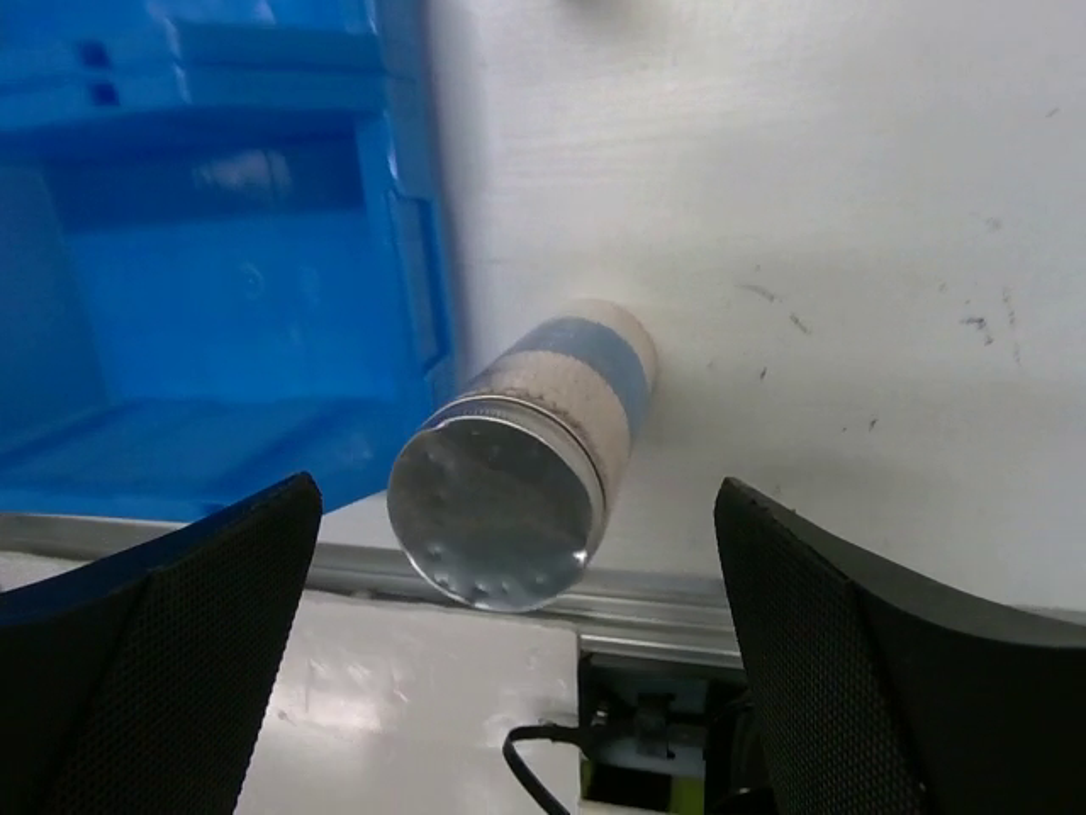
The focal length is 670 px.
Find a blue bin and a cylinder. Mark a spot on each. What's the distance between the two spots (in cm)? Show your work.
Blue bin: pixel (228, 321), depth ≈ 34.5 cm
Cylinder: pixel (503, 488), depth ≈ 16.5 cm
Offset in the image plane ≈ 16.9 cm
Depth offset = 34.5 - 16.5 = 18.0 cm
Total distance = sqrt(offset in the image plane^2 + depth offset^2) = sqrt(16.9^2 + 18.0^2) = 24.7 cm
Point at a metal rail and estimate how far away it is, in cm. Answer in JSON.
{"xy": [635, 615], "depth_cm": 35.0}
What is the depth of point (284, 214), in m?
0.317
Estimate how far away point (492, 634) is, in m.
0.368
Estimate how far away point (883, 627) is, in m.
0.076
